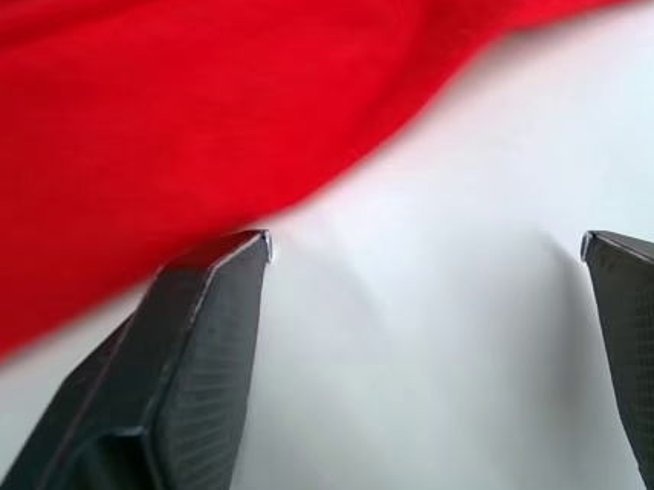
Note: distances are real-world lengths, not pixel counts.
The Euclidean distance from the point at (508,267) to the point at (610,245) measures 2.1 cm.
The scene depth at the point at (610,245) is 8.6 cm.
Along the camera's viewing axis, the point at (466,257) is 10.4 cm out.
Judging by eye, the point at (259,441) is 9.3 cm from the camera.
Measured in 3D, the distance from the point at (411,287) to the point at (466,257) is 1.1 cm.
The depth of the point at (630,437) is 7.9 cm.
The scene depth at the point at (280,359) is 9.8 cm.
